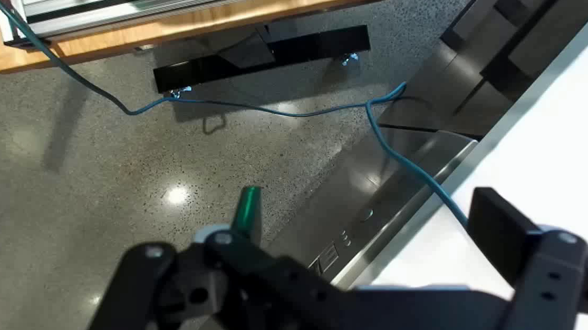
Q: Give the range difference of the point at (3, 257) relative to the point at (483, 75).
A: Roughly 0.86 m.
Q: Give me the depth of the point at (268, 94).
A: Roughly 1.23 m.
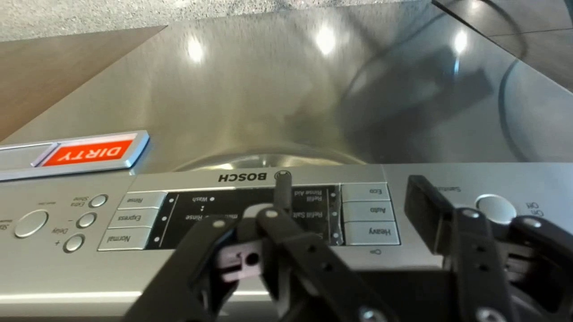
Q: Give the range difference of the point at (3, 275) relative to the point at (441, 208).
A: Roughly 0.07 m.
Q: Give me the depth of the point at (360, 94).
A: Roughly 0.37 m.
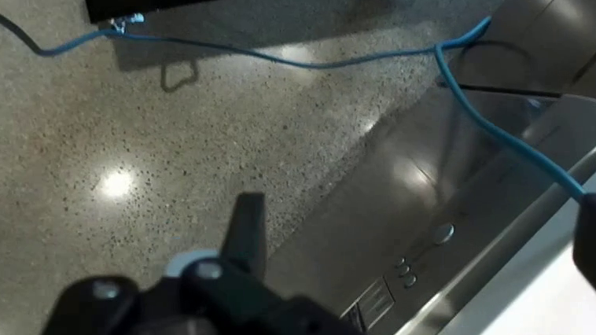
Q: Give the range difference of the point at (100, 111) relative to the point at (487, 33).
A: Roughly 0.22 m.
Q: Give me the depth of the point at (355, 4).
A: Roughly 1.14 m.
